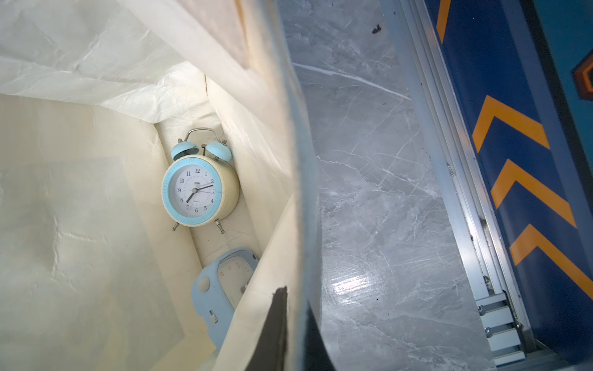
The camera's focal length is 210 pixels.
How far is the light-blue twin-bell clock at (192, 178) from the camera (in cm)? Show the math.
True size ≈ 9.3 cm
Edge pixels: (164, 177), (238, 181)
Size in pixels = √((238 − 164)² + (181 − 177)²) = 74 px
Distance from the camera = focal length × true size / size in pixels = 210 × 9.3 / 74 = 26.4 cm
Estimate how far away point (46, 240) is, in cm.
20.1
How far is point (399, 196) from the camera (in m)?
0.29
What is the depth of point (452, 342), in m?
0.28
